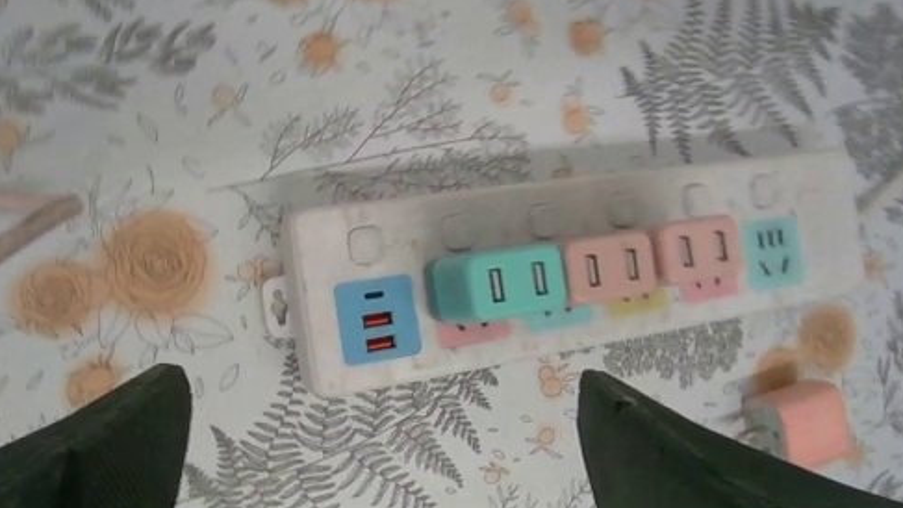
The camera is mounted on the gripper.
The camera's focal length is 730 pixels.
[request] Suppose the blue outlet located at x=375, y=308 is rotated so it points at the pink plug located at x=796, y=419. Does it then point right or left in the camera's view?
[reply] right
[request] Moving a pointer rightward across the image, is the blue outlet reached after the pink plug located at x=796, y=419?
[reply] no
